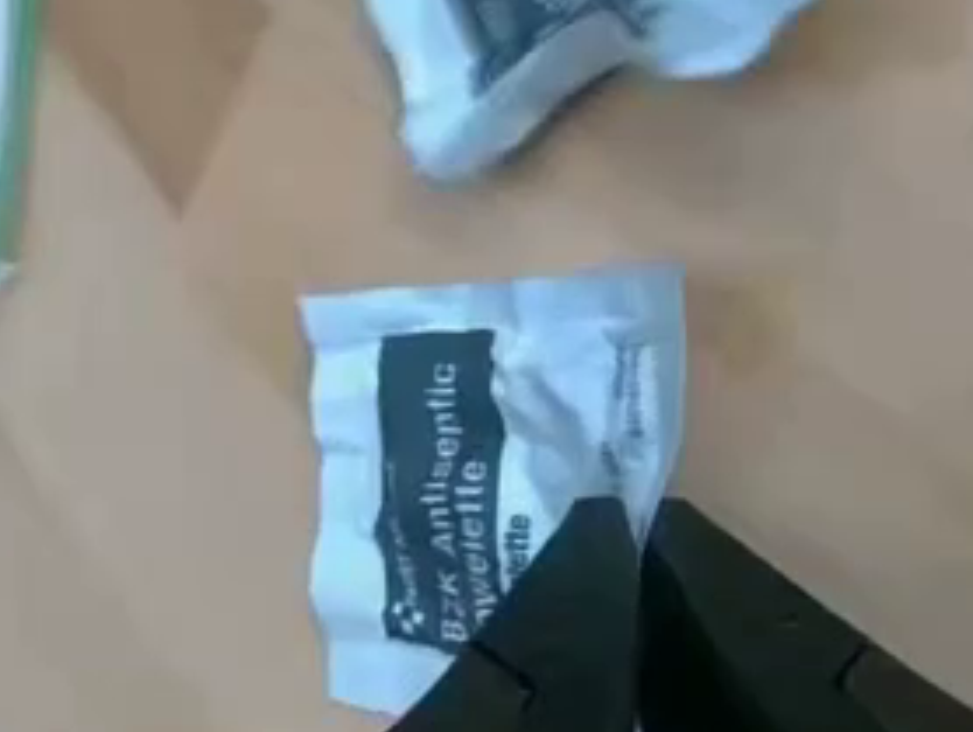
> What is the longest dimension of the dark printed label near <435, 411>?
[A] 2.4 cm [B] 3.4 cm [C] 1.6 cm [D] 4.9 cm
[B] 3.4 cm
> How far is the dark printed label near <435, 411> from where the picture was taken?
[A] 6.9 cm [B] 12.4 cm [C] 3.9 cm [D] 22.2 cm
[B] 12.4 cm
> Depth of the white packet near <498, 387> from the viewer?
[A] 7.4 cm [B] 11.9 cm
[B] 11.9 cm
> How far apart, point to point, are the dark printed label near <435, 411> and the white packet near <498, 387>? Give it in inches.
0.4 in
